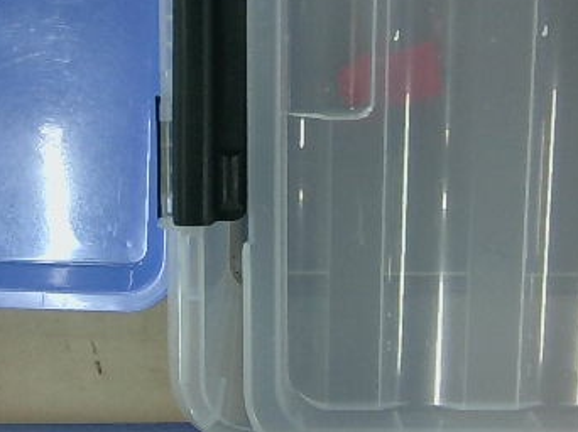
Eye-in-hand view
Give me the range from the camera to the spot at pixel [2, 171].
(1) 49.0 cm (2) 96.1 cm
1
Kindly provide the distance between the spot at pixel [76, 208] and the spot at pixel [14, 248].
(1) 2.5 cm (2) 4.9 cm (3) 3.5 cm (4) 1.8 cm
2
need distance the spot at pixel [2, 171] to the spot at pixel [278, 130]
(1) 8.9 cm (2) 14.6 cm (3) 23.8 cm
3
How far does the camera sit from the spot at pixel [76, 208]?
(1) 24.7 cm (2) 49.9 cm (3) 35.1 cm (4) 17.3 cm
2
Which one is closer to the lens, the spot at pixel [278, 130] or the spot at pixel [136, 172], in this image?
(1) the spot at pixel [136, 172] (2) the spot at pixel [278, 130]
2
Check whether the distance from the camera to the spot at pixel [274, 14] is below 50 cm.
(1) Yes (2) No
1
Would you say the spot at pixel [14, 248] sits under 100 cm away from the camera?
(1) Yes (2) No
1
